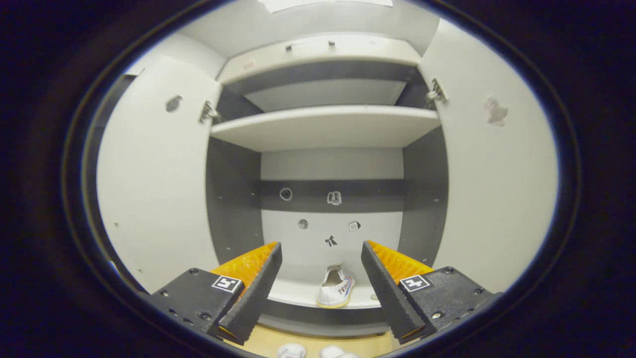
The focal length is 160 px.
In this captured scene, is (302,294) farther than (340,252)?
No

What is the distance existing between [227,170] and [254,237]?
0.272 meters

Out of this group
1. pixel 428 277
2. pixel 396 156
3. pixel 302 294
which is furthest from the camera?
pixel 396 156

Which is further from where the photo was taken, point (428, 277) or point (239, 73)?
point (239, 73)

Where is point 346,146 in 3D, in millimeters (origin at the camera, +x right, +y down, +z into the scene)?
(81, -127, 473)

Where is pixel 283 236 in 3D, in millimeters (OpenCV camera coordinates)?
(-129, 221, 537)

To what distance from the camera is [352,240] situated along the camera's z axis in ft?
1.620

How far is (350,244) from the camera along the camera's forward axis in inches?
19.46

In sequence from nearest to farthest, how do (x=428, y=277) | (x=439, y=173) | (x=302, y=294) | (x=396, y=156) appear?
1. (x=428, y=277)
2. (x=439, y=173)
3. (x=302, y=294)
4. (x=396, y=156)

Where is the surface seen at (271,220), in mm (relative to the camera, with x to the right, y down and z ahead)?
(-176, 154, 545)

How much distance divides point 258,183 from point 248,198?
88 millimetres

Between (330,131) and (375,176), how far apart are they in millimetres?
244

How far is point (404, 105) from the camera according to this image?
354mm

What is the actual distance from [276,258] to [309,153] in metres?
0.441

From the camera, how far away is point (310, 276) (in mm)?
440

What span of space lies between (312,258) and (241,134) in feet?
1.641

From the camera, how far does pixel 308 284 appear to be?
1.237ft

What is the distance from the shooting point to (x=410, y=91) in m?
0.286

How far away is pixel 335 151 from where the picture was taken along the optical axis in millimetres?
512

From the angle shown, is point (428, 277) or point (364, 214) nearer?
point (428, 277)

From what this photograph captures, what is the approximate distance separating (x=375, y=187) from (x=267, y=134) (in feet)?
1.183

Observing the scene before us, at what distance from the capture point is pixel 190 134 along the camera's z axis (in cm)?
22.8

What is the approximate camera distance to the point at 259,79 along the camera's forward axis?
0.942 ft
